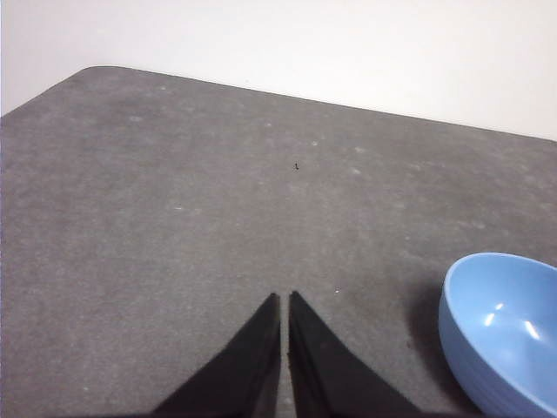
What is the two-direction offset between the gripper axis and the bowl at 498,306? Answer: The gripper should go 156 mm to the right and 99 mm down.
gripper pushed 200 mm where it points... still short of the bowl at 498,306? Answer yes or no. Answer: No
